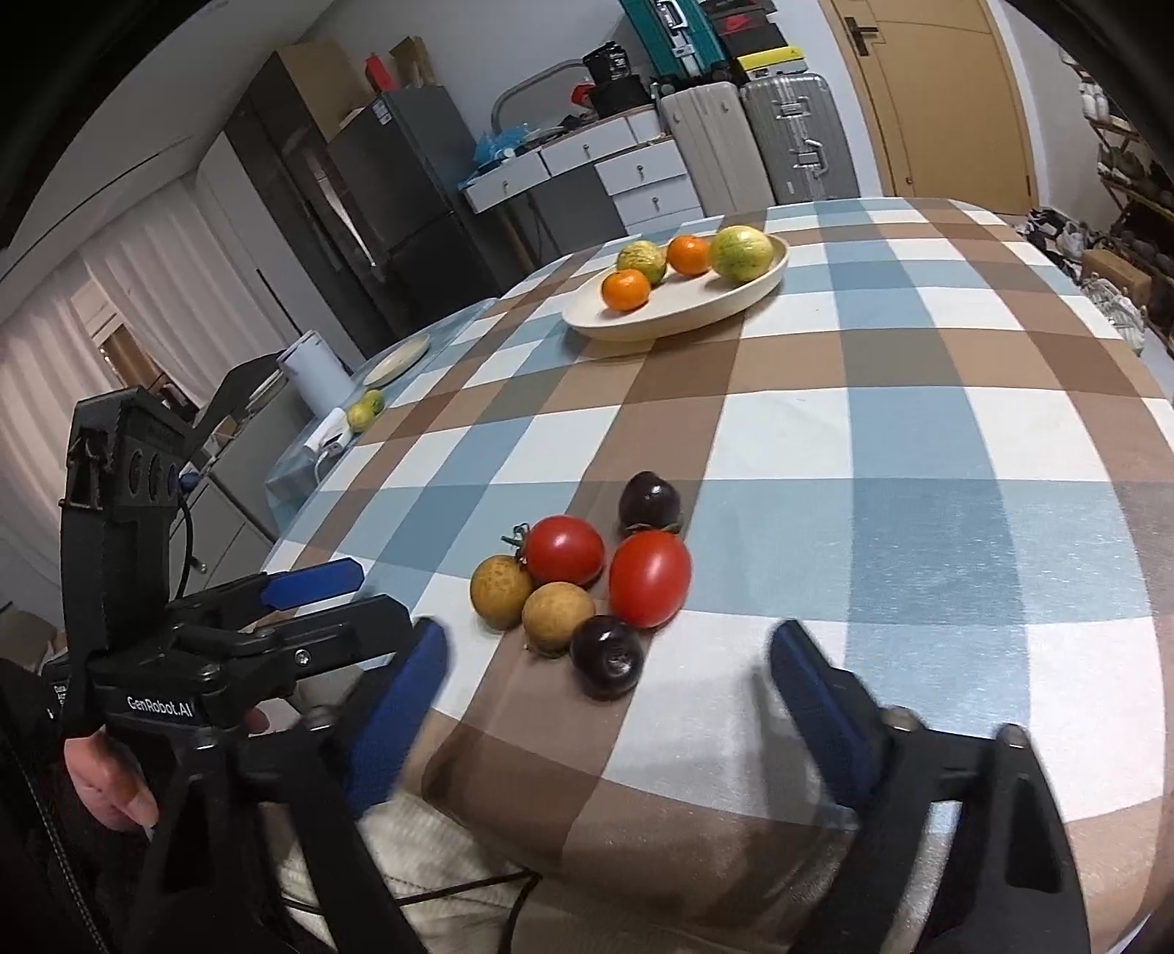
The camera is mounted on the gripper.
Q: how far between the oval tomato located at (x=650, y=574) and the plate located at (x=409, y=352)
Don't use digits.
A: one hundred two centimetres
Q: how wide is the dark purple fruit located at (x=605, y=647), more than 0.9 centimetres? (yes/no)
A: yes
Q: Width across the oval tomato located at (x=650, y=574), please. Don't use digits.
A: three centimetres
Q: How far away does the oval tomato located at (x=650, y=574) sit from the point where this was shot? Don't use digits.
A: fourteen centimetres
Q: Need the farther of the dark purple fruit located at (x=605, y=647) and the plate located at (x=409, y=352) from the camera.
A: the plate
